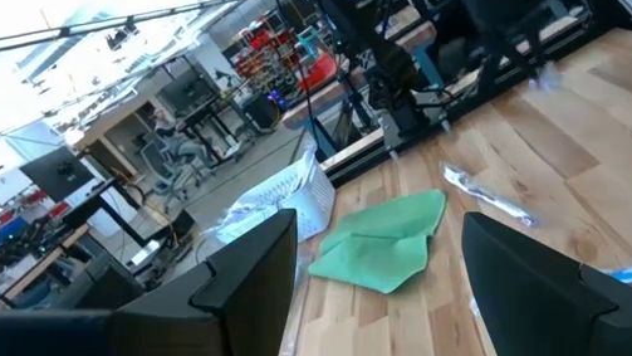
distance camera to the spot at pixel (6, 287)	286 centimetres
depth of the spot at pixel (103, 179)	398 centimetres
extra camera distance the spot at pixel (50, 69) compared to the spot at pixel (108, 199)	83 centimetres
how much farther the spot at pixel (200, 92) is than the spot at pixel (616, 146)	501 centimetres
